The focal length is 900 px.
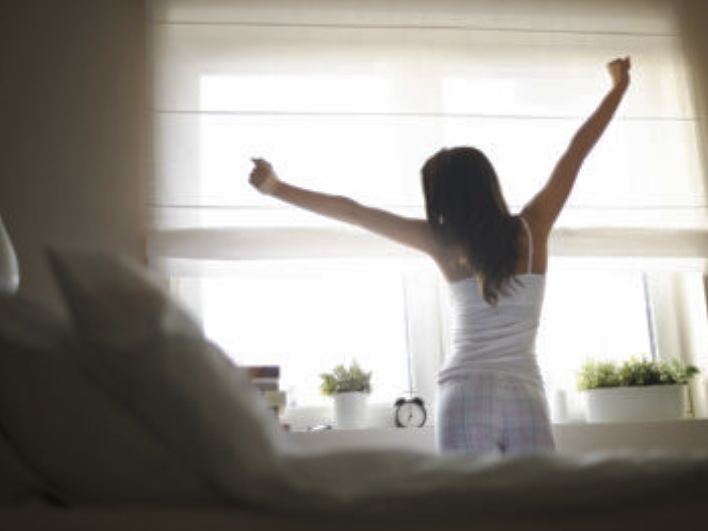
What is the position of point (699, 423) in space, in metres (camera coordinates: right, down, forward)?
(1.09, 0.50, 2.82)

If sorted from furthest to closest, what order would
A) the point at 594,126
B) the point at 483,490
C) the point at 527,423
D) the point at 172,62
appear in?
the point at 172,62 → the point at 594,126 → the point at 527,423 → the point at 483,490

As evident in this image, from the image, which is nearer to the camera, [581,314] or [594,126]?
[594,126]

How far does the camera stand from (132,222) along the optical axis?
2.73 meters

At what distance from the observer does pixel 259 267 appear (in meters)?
2.71

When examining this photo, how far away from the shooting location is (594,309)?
307 centimetres

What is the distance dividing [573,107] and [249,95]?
107 centimetres

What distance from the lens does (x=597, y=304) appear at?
10.1ft

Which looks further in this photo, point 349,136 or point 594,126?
point 349,136

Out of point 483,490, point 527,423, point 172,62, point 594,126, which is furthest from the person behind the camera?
point 172,62

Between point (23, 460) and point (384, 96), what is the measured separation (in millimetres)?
2232

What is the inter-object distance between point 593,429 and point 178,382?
7.33 feet

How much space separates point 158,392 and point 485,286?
1.35 meters

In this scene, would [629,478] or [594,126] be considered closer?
[629,478]

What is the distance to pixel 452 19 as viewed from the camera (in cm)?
300

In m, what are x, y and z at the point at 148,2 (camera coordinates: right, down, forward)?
(-0.65, -0.83, 2.85)

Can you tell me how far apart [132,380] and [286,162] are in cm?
207

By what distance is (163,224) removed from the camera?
2683 mm

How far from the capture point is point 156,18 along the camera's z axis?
285cm

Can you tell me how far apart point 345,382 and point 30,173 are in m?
1.15

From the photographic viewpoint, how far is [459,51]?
298 cm

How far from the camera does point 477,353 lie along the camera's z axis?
204 cm

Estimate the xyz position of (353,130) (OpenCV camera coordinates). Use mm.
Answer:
(-2, -432, 2861)
